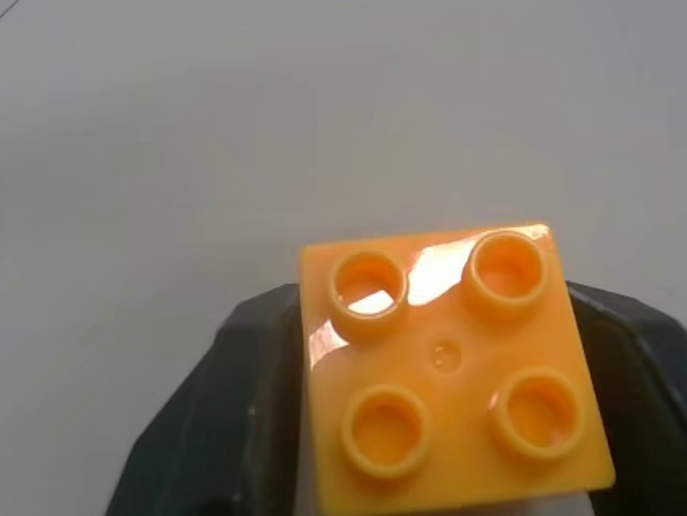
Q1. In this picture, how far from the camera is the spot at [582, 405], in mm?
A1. 71

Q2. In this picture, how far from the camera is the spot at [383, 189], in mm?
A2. 125

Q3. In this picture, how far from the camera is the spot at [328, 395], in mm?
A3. 79

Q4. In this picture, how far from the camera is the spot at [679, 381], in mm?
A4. 66

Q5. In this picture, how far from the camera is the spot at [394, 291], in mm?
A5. 83

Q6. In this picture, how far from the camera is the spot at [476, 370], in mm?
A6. 77

